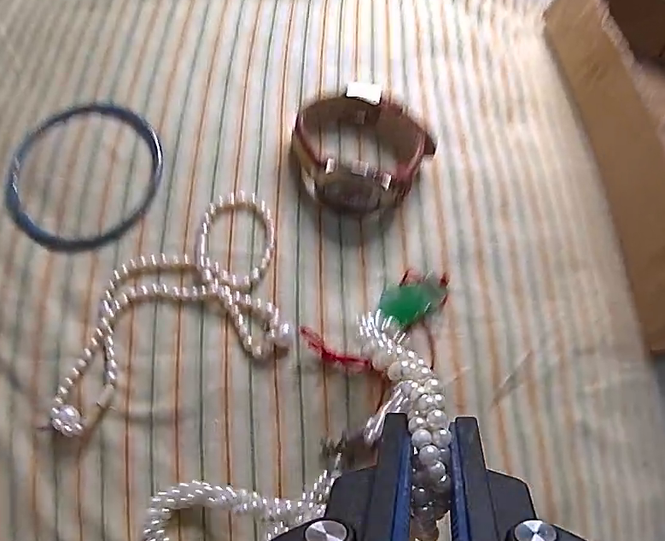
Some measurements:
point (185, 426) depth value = 179 mm.
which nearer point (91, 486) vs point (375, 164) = Point (91, 486).
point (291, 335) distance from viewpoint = 199 mm.
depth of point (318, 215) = 225 mm.
